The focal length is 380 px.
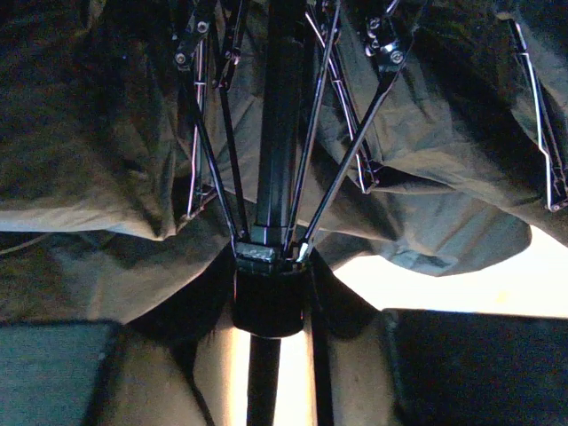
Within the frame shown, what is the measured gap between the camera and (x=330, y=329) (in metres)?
0.07

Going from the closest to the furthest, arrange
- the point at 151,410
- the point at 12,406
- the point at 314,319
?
the point at 12,406, the point at 151,410, the point at 314,319

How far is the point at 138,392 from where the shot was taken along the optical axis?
46 millimetres

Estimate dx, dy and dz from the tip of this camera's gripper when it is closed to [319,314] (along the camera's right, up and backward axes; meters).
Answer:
(0.015, -0.006, 0.066)

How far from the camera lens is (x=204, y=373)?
7.2 cm

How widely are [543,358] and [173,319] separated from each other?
6.6 centimetres

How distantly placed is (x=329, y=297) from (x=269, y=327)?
2.7cm

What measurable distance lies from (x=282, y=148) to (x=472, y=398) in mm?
86

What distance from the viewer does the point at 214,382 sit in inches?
3.26

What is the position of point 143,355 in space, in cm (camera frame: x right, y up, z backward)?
(-1.6, -1.6, -4.3)

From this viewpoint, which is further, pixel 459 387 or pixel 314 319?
pixel 314 319

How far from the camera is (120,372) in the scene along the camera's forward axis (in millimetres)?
40

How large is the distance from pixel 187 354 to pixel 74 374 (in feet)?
0.09

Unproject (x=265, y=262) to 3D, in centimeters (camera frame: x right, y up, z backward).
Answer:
(-0.5, -1.4, -11.2)

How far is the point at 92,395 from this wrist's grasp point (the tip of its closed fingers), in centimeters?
11.6

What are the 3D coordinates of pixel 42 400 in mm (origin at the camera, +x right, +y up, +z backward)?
(-19, -15, -29)

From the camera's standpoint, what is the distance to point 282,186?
0.361ft

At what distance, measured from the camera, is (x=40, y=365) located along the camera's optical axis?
3.1cm

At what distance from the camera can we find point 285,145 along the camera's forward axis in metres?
0.11

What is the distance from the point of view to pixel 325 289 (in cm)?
10.0

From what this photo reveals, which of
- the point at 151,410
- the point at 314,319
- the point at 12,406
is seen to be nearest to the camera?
the point at 12,406

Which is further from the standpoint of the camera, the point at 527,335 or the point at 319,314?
the point at 319,314

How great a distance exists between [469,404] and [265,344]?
8.9 cm
